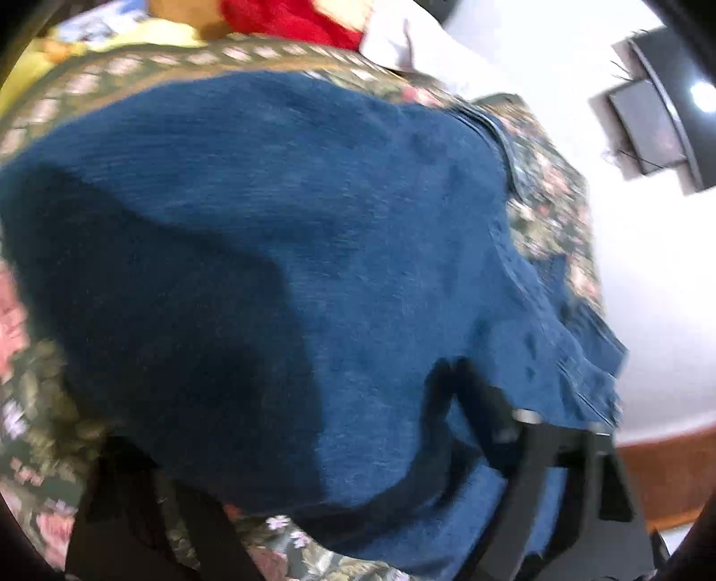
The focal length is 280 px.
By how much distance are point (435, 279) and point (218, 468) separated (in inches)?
3.64

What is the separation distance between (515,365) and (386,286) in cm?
11.1

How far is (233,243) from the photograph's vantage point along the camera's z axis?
0.059 meters

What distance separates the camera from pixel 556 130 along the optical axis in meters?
0.800

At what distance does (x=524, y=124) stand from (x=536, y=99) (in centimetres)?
72.8

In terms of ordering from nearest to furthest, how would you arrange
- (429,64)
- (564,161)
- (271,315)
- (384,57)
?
(271,315) < (384,57) < (429,64) < (564,161)

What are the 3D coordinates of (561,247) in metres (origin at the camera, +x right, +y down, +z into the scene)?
(0.385, -0.076, 0.414)

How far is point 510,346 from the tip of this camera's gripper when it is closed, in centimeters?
8.8

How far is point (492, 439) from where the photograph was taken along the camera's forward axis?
0.214 feet

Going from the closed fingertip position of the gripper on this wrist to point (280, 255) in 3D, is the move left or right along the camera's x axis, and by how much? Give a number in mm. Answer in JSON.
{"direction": "left", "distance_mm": 19}

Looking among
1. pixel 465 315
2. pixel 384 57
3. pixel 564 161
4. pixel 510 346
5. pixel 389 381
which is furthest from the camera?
pixel 564 161

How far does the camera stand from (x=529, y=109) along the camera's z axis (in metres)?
0.457

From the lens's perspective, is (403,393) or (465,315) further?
(465,315)

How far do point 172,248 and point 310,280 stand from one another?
0.035 m

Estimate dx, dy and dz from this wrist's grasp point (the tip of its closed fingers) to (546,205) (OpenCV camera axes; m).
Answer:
(0.321, -0.176, 0.245)

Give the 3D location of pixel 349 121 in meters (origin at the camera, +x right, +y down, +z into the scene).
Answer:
(-0.003, -0.052, 0.074)

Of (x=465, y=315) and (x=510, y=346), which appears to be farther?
(x=510, y=346)

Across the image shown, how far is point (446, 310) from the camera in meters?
0.107

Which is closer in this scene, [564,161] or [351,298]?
[351,298]

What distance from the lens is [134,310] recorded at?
4.5 centimetres

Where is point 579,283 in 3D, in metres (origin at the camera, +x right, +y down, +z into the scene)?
(0.472, -0.011, 0.450)

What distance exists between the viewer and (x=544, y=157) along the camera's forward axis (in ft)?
1.318

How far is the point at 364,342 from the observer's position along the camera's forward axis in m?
0.079

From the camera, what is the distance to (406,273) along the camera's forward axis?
0.295 ft

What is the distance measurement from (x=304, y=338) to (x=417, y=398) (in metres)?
0.051

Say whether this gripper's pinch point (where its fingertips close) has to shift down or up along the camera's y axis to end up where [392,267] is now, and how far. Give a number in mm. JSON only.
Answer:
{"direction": "up", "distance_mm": 41}

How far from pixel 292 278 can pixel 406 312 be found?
0.135 ft
